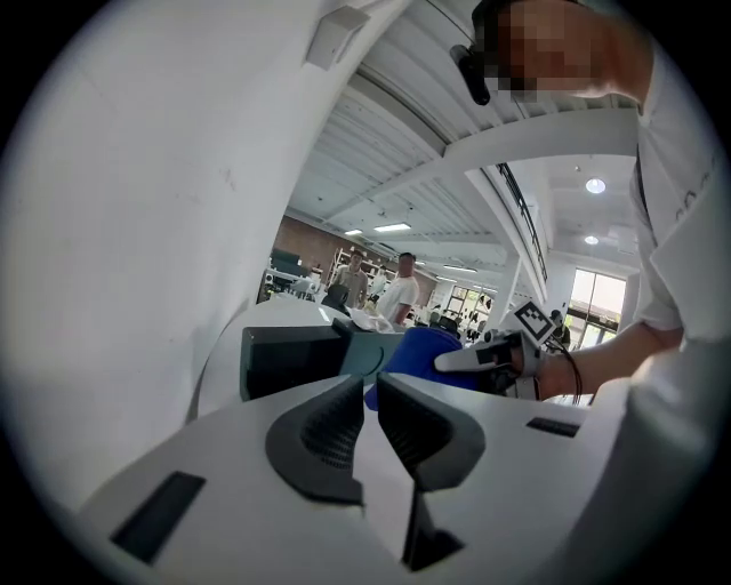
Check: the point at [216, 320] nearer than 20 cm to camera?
No
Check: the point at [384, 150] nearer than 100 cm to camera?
No
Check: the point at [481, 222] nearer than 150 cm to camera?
No
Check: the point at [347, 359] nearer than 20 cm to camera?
No
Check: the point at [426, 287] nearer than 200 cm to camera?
No
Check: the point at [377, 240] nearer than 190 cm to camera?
No
